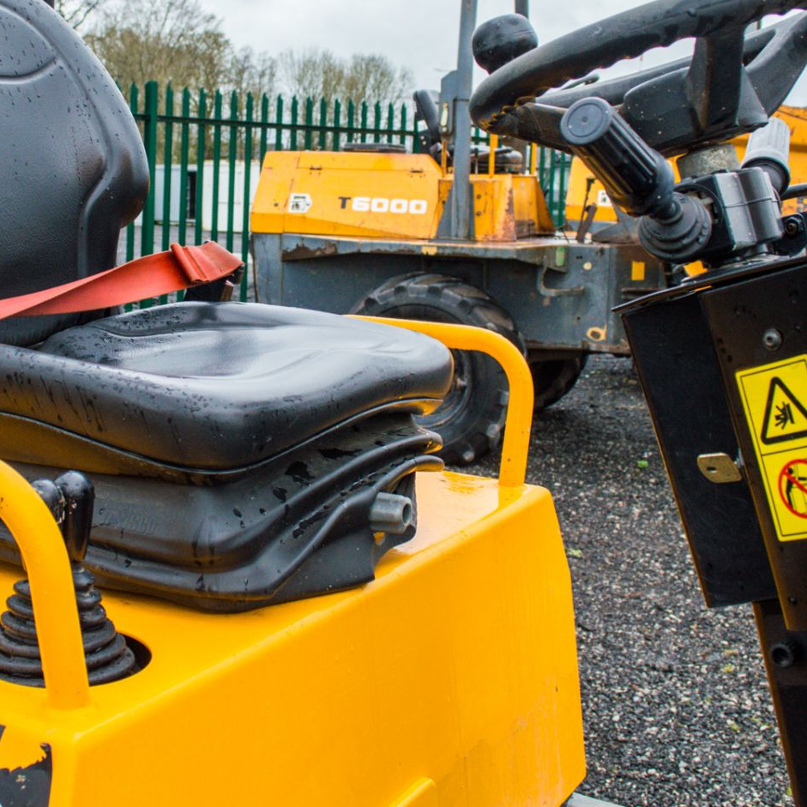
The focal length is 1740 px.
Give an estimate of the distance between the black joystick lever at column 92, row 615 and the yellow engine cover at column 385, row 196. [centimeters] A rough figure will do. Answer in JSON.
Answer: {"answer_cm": 351}
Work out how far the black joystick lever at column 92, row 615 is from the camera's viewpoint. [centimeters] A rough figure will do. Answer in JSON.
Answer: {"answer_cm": 140}
